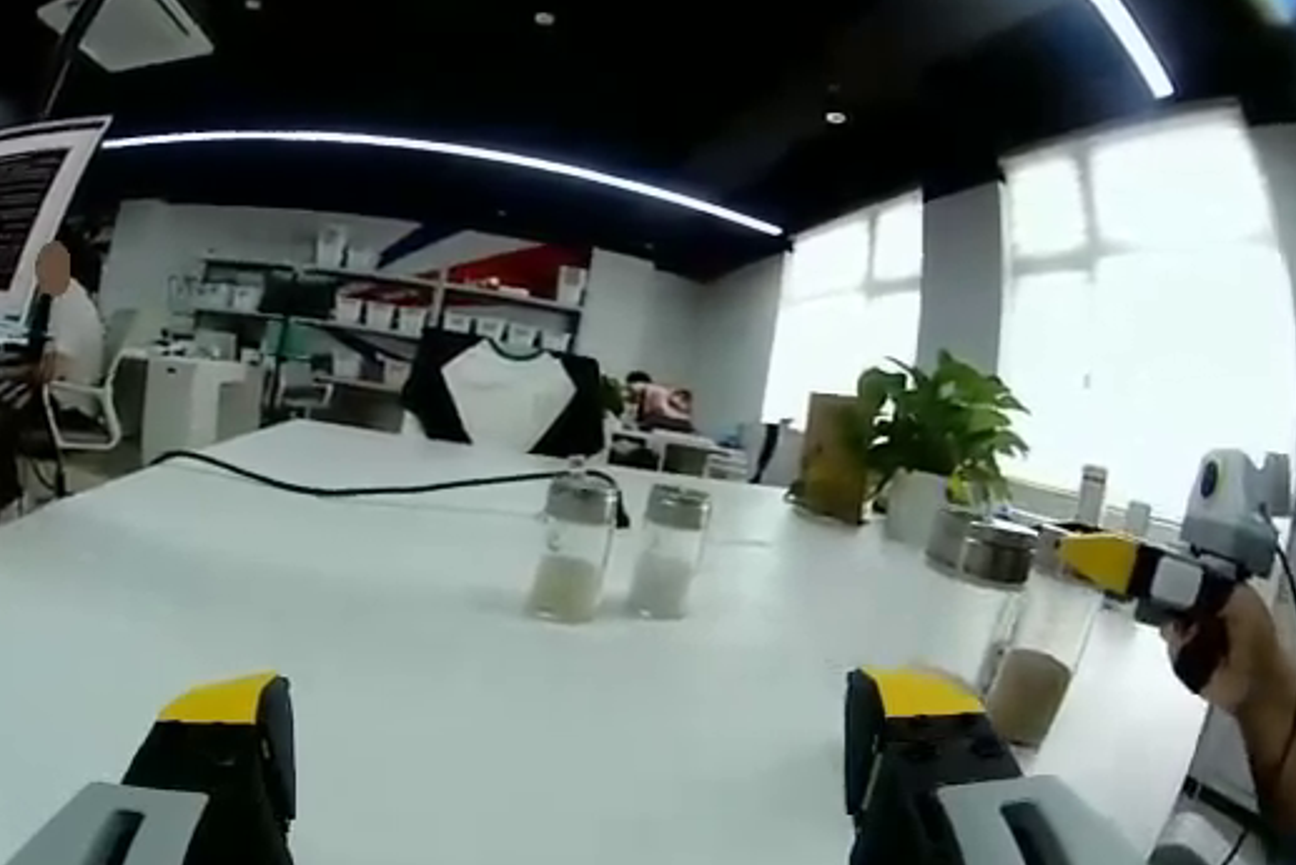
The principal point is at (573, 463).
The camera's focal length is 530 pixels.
What are the camera-frame x, y, z coordinates of the small jar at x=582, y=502, in centimeters? The axes are x right, y up, z backward. -> (0.6, -3.3, -32.1)
Where is the potted plant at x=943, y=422 located with respect to the camera? Answer as x, y, z in centimeters, with axes x right, y up, z backward. -> (67.6, 4.8, -79.3)
